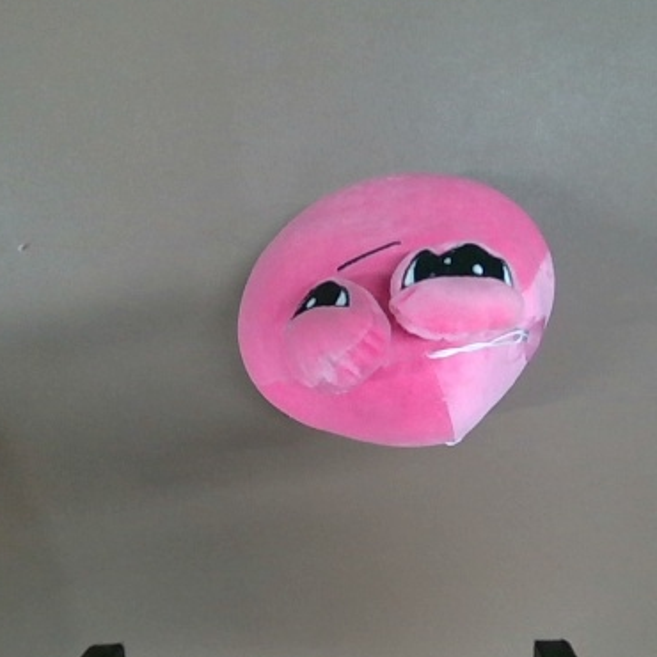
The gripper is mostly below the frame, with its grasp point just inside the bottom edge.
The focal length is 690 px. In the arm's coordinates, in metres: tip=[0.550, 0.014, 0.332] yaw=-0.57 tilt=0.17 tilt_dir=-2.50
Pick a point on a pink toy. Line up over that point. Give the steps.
Pink toy: pixel (400, 308)
Where the gripper would land: (375, 413)
Error right in the picture ≈ 0.014 m
Error up in the picture ≈ 0.060 m
Picture right, in the arm's axes = (cos(yaw), sin(yaw)) = (cos(-0.57), sin(-0.57)) = (0.842, -0.540)
Picture up, in the arm's axes = (-sin(yaw), cos(yaw)) = (0.540, 0.842)
Move = error right · picture right + error up · picture up = 0.014 · (0.842, -0.540) + 0.060 · (0.540, 0.842) = (0.044, 0.043) m
Target = tip + move = (0.550, 0.014) + (0.044, 0.043) = (0.594, 0.057) m
Length of the move = √(0.044² + 0.043²) = 0.062 m
Lined up before the move (within 0.02 m)? 0.062 ≥ 0.02, so no
